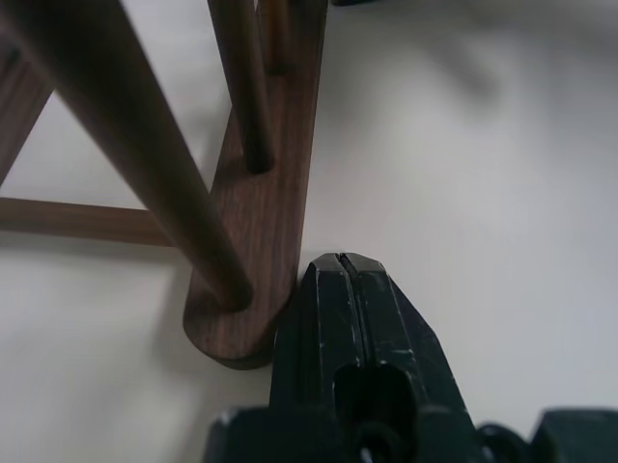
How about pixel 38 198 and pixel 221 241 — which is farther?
pixel 38 198

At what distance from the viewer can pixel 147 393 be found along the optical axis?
3.72 inches

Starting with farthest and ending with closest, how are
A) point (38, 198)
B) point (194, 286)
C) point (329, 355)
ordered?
point (38, 198) > point (194, 286) > point (329, 355)

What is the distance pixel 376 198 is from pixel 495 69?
7.1 cm

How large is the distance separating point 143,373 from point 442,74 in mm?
135

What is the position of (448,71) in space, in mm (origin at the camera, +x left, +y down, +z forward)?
(-51, -59, 137)

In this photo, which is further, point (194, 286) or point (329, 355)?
point (194, 286)

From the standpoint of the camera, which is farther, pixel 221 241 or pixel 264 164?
pixel 264 164

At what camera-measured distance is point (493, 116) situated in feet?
0.423

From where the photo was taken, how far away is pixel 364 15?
14.6 centimetres

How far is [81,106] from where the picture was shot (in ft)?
0.125

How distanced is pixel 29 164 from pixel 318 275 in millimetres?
105

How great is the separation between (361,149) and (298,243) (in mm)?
45

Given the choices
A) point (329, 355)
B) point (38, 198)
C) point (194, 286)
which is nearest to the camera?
point (329, 355)

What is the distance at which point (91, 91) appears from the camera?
0.036 meters

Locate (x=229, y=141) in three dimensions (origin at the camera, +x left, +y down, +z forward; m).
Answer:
(0.022, -0.027, 0.111)

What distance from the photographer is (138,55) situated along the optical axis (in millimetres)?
37

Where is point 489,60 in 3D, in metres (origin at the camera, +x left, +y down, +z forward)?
(-0.067, -0.064, 0.139)

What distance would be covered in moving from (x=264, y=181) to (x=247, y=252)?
0.069 ft

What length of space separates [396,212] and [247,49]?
0.062 meters

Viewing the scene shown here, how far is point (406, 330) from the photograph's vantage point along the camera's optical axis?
66 millimetres

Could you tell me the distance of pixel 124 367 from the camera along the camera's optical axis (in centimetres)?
9.8

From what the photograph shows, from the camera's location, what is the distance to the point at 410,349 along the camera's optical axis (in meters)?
0.063
